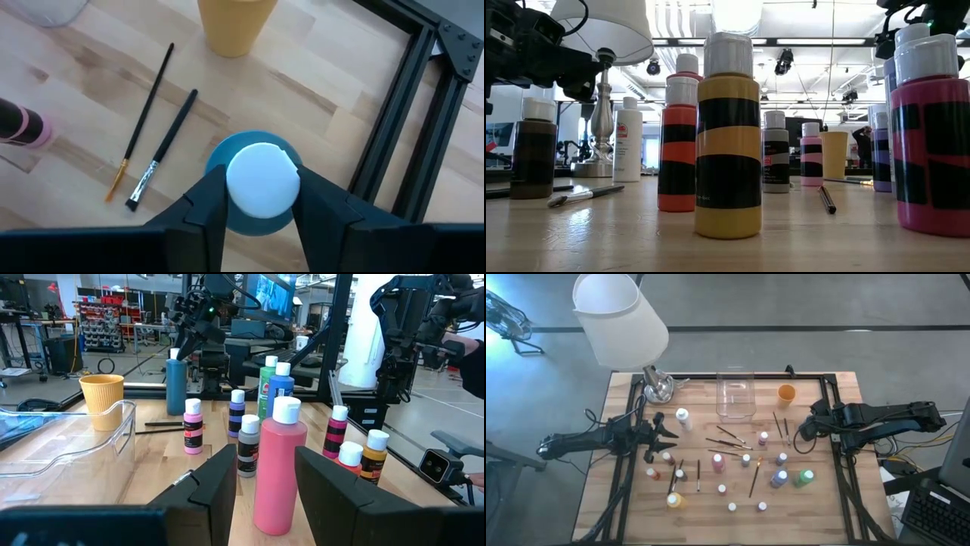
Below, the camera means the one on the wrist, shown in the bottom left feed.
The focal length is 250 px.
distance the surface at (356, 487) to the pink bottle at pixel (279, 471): 0.21 meters.
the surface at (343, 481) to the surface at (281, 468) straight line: 0.20 meters.
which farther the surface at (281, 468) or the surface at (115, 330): The surface at (115, 330).
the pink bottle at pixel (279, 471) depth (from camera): 0.27 meters.
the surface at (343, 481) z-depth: 0.07 meters.
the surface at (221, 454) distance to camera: 0.09 meters.
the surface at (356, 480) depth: 0.07 meters.
